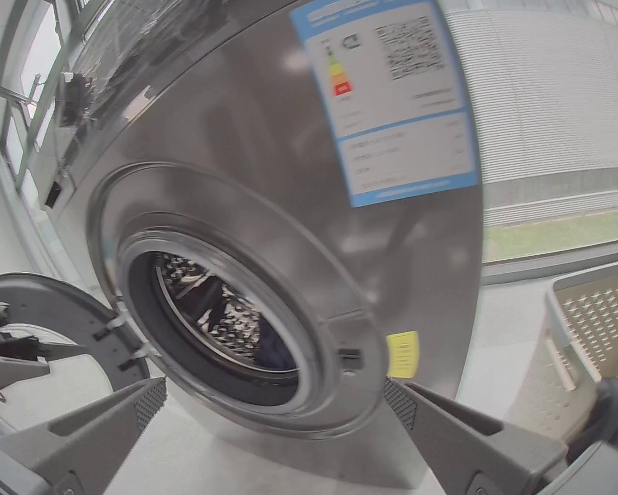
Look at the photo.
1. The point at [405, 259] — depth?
13.8 centimeters.
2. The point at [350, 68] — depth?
10.0 centimeters.
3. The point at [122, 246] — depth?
23.5 centimeters.
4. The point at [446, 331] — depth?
15.0 centimeters.
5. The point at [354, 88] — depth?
10.4 centimeters.
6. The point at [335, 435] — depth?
27.5 centimeters.
